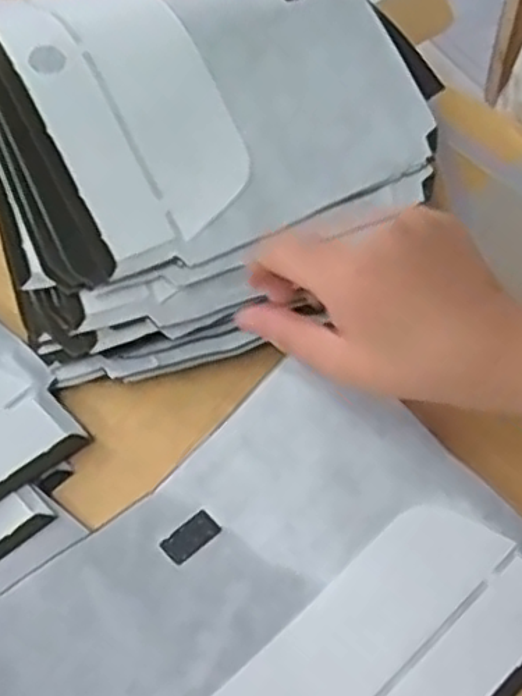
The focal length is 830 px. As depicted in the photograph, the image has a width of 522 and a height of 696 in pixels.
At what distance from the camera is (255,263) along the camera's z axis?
37.6cm

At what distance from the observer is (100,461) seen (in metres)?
0.455

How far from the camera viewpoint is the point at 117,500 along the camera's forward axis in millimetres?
440

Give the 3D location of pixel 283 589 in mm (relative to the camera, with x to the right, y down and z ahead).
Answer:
(11, 119, 400)

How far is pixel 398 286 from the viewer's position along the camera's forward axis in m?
0.353

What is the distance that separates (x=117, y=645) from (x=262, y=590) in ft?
0.236

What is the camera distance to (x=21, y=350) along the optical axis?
0.479 m

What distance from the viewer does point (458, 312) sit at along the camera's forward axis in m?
0.352

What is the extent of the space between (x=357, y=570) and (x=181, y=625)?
0.089m

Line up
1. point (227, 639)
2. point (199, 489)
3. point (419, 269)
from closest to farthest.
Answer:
point (419, 269), point (227, 639), point (199, 489)

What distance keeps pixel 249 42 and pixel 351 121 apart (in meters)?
0.070

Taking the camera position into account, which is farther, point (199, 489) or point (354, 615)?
point (199, 489)

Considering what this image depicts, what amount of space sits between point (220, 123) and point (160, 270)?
0.086m

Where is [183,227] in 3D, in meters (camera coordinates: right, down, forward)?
(-0.040, -0.062, 0.443)

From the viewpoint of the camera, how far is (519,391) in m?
0.352

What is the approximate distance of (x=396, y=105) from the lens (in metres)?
0.459

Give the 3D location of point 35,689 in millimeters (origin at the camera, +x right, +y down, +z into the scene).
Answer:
(-100, 153, 372)

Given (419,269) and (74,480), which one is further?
(74,480)

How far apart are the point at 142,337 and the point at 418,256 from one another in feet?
0.566

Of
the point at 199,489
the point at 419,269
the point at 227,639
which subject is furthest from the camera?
the point at 199,489

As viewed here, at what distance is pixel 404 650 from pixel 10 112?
13.02 inches

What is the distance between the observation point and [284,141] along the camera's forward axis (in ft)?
1.496
